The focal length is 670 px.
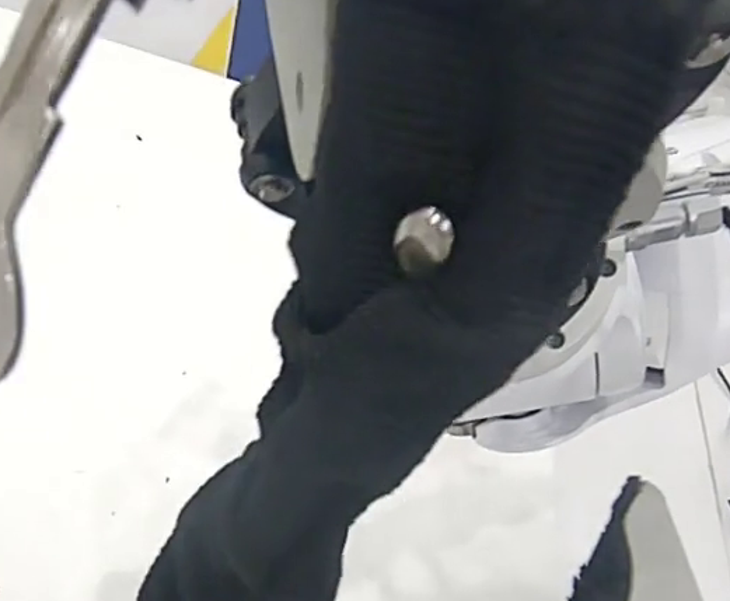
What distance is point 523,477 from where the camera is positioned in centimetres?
42.8

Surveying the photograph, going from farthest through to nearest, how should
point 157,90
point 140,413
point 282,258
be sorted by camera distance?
point 157,90 → point 282,258 → point 140,413

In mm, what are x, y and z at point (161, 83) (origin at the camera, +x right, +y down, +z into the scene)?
(-185, -196, 641)

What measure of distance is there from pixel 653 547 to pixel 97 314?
0.383 meters

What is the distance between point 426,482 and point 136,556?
0.178 m

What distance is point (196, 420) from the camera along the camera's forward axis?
382 millimetres

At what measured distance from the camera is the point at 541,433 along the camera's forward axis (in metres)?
0.303

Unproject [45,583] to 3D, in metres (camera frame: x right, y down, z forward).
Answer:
(-0.151, 0.131, 0.283)

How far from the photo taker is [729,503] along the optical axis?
1.372 meters

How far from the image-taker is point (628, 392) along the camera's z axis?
284 millimetres

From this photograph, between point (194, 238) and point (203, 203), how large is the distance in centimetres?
4.3

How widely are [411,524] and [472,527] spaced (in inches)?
1.55

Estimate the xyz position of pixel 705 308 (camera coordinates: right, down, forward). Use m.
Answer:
(0.131, 0.004, 0.279)

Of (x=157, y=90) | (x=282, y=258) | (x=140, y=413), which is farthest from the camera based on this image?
(x=157, y=90)

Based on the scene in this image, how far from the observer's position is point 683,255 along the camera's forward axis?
0.268 m

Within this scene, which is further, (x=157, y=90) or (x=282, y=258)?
(x=157, y=90)

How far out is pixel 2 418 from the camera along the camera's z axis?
1.123 ft

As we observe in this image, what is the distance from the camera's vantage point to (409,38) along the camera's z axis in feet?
0.232

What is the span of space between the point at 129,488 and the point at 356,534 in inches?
5.01

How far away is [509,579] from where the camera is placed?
369 millimetres

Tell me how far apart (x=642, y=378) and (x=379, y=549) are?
0.535ft
